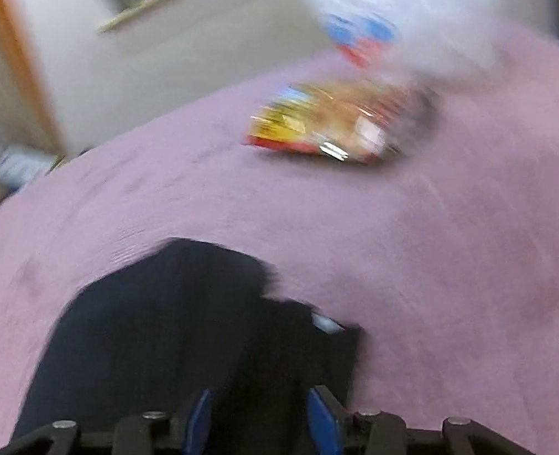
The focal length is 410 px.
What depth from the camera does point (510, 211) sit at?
0.34 m

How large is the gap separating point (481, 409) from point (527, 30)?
0.95 m

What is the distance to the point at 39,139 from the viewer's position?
1.77 metres

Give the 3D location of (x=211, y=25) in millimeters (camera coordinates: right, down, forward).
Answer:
(-271, -875, 1593)

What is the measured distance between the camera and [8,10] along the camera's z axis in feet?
4.75

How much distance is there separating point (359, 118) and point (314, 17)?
4.301 feet

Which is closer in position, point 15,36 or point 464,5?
point 464,5

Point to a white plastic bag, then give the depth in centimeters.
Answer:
[386,15], 69.8 centimeters

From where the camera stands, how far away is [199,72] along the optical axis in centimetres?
169.8

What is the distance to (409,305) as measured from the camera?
0.30 m

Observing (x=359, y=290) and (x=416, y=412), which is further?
(x=359, y=290)

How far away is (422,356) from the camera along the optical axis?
262 millimetres

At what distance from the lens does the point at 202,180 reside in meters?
0.64

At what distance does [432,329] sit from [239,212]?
296 millimetres

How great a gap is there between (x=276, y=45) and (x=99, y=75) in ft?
2.66

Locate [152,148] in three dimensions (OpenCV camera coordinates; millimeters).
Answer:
(-290, -191, 915)

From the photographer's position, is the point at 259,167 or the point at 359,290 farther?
the point at 259,167

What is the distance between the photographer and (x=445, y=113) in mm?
536
